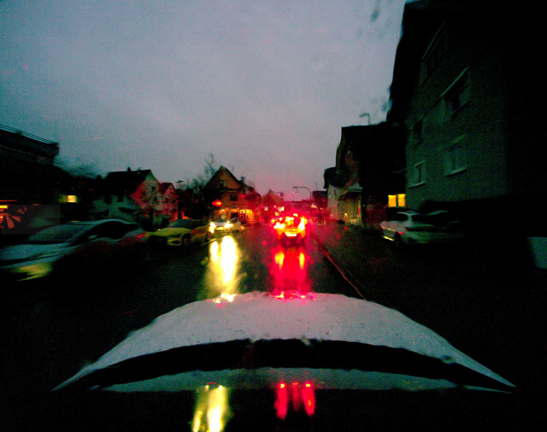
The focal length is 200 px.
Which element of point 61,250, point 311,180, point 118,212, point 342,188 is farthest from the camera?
point 118,212

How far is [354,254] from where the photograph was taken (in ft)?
24.2

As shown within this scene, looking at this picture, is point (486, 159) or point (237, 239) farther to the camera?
point (237, 239)

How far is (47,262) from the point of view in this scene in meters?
4.87

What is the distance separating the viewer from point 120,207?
36594mm

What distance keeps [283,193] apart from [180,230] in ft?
98.4

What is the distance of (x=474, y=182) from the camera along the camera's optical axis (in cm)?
689

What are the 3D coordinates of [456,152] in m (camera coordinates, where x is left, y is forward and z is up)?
(-7.00, 7.98, 2.40)

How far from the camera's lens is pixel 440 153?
8.97 meters

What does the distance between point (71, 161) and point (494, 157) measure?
17.4 meters

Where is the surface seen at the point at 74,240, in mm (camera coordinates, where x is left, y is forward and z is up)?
(5394, 5433, -668)

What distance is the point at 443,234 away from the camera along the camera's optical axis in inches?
263

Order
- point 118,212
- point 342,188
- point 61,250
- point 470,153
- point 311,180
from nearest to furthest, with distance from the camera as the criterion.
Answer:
point 61,250 → point 470,153 → point 311,180 → point 342,188 → point 118,212

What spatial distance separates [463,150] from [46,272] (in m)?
12.9

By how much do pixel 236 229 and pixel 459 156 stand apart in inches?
651

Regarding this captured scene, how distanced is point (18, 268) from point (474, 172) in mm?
12960

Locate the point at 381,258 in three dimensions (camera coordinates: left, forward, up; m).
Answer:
(-3.34, 6.57, -1.39)

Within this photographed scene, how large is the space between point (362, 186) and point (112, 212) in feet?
136

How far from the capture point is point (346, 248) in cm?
855

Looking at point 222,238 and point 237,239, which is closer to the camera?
point 222,238

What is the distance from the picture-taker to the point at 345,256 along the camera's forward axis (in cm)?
708

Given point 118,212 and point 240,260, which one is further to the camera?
point 118,212

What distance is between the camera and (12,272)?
4620 millimetres
